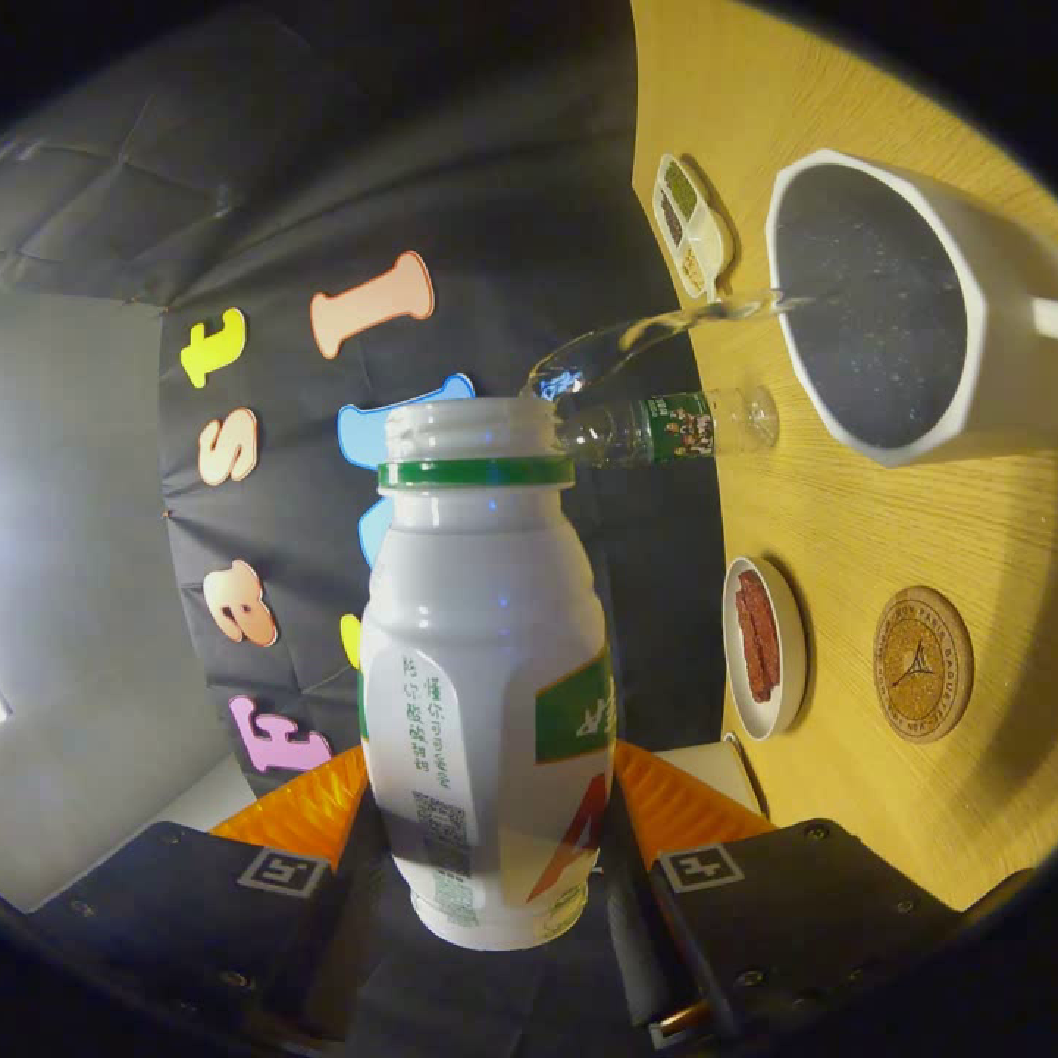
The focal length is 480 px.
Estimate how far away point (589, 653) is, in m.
0.089
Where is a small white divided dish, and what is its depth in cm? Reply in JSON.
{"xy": [763, 714], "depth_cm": 38.5}
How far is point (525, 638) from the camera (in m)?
0.081
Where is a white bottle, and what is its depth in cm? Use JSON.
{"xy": [490, 695], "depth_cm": 8.0}
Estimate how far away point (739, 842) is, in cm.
6.3
